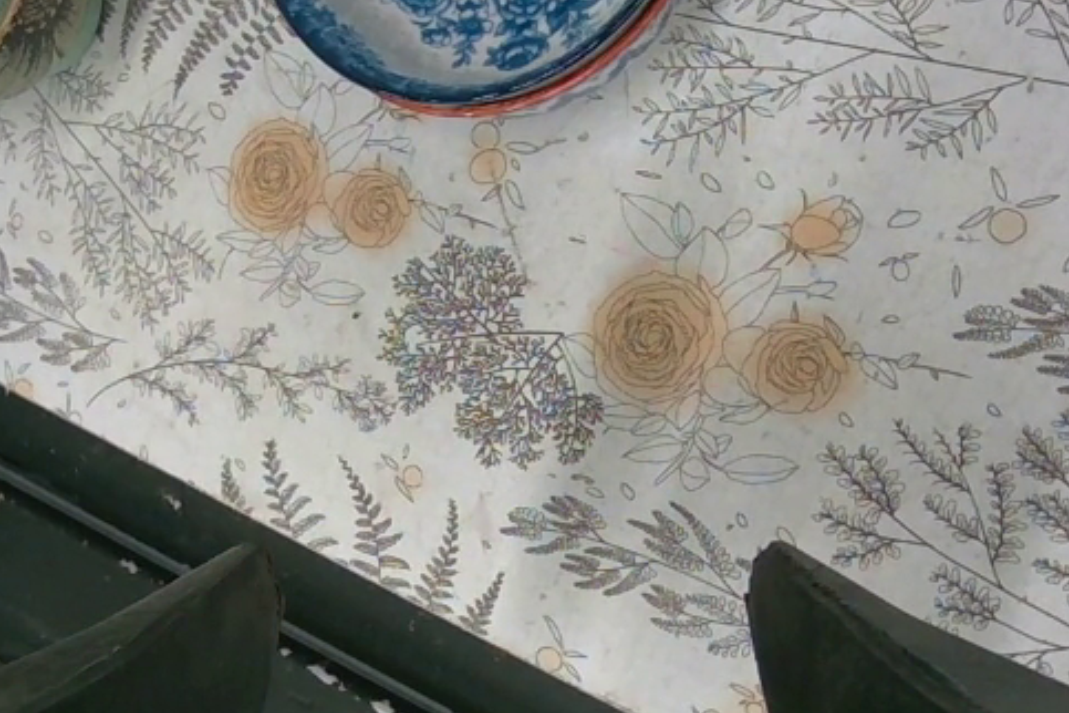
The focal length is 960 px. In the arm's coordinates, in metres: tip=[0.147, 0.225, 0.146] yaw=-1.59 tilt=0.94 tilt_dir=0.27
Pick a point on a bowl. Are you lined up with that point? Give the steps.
Bowl: pixel (450, 3)
Where the gripper would land if lowered straight down: (696, 513)
Gap right in the picture ≈ -0.063 m
Gap up in the picture ≈ 0.149 m
Picture right, in the arm's axes = (cos(yaw), sin(yaw)) = (cos(-1.59), sin(-1.59)) = (-0.019, -1.000)
Picture up, in the arm's axes = (-sin(yaw), cos(yaw)) = (1.000, -0.019)
Move = gap right × picture right + gap up × picture up = -0.063 × (-0.019, -1.000) + 0.149 × (1.000, -0.019) = (0.150, 0.060) m
Goal = tip + move = (0.147, 0.225) + (0.150, 0.060) = (0.297, 0.285) m
Length of the move = √(0.150² + 0.060²) = 0.162 m
Lined up (within 0.02 m)? 0.162 ≥ 0.02, so no
